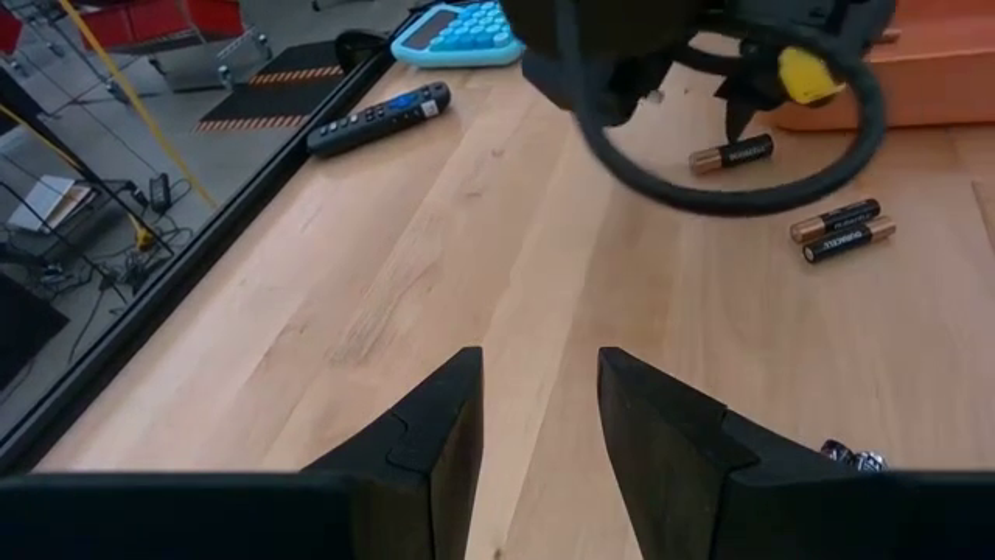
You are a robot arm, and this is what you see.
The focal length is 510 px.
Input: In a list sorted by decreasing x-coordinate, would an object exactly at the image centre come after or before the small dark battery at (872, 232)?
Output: after
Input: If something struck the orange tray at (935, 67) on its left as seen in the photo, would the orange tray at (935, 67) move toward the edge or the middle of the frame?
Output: the edge
